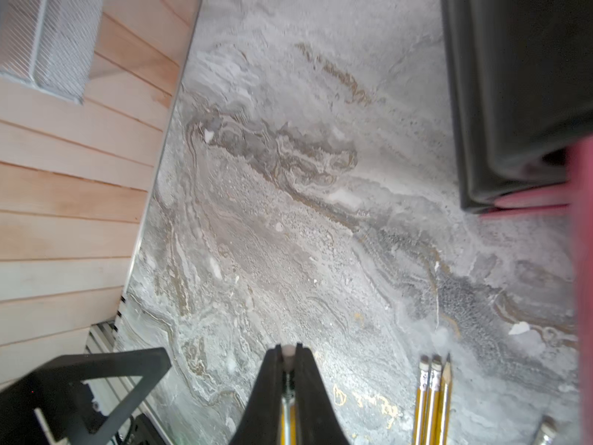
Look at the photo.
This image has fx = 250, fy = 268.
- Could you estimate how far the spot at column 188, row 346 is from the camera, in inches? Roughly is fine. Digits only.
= 14
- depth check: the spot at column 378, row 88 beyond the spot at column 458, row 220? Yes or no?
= Yes
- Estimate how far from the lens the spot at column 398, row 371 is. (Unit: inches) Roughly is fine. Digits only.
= 9
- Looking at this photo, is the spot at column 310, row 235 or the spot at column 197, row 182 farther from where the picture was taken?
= spot at column 197, row 182
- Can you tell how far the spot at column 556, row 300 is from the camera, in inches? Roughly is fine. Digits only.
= 7
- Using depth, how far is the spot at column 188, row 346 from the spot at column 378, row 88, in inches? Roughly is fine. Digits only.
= 15
